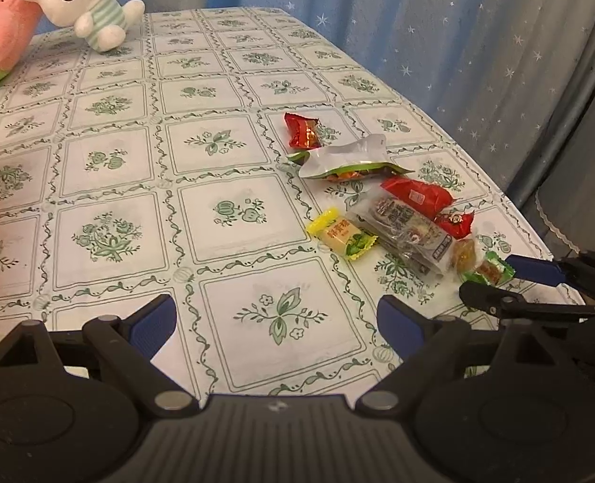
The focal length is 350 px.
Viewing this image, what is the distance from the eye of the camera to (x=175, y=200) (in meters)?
0.255

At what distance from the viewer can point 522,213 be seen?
111.4 centimetres

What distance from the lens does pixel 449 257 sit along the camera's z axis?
241mm

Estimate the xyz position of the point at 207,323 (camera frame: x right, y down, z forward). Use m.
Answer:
(-0.053, 0.049, 0.202)

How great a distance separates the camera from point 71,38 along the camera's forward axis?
437mm

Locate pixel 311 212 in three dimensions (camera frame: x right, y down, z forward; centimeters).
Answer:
(1.1, -2.2, 27.2)

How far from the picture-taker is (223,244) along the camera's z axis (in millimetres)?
239

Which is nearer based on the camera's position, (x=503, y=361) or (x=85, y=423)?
(x=85, y=423)

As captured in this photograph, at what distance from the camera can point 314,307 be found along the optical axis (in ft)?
0.726

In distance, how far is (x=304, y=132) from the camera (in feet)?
1.027

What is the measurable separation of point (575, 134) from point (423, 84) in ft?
1.915

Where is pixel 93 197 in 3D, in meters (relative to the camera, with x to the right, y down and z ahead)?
(-0.160, -0.033, 0.244)

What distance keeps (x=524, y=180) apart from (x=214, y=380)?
1.281 metres

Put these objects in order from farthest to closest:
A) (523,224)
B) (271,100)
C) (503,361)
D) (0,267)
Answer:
(271,100) > (523,224) > (0,267) > (503,361)

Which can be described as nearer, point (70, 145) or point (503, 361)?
point (503, 361)

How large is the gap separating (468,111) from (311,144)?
3.140 feet

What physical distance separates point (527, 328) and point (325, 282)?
0.518ft

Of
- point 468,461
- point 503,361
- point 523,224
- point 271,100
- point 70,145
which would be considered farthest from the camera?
point 271,100

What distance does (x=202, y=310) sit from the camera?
206 millimetres

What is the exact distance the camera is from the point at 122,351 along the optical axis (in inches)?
2.95

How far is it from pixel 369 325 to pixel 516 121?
1097 millimetres

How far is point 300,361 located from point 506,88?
1.116 m
